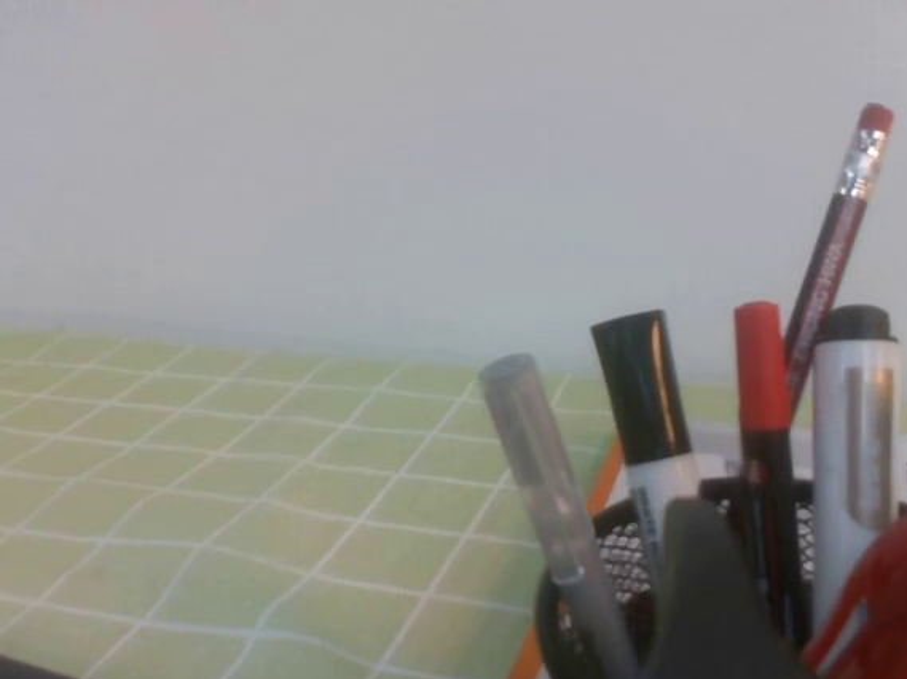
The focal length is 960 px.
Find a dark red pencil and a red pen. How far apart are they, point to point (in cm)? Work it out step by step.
Dark red pencil: at (839, 223), depth ≈ 20.4 cm
Red pen: at (762, 416), depth ≈ 19.8 cm
Offset across the image ≈ 4.4 cm
Depth offset = 20.4 - 19.8 = 0.6 cm
Distance = sqrt(offset across the image^2 + depth offset^2) = sqrt(4.4^2 + 0.6^2) = 4.4 cm
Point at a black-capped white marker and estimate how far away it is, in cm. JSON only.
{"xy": [646, 400], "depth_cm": 20.2}
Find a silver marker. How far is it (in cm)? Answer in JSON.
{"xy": [855, 432], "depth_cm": 19.2}
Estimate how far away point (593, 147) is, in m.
0.474
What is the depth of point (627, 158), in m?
0.471
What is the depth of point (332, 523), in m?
0.409
